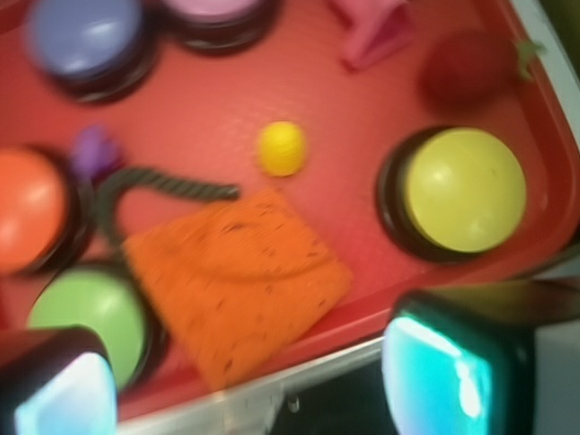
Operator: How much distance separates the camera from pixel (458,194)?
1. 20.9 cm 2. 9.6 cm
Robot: 1. 20.9 cm
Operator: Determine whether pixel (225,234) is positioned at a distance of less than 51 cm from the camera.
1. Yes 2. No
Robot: 1. Yes
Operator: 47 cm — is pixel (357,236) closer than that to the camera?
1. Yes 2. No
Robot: 1. Yes
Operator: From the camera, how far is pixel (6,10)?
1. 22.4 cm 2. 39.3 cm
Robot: 1. 22.4 cm
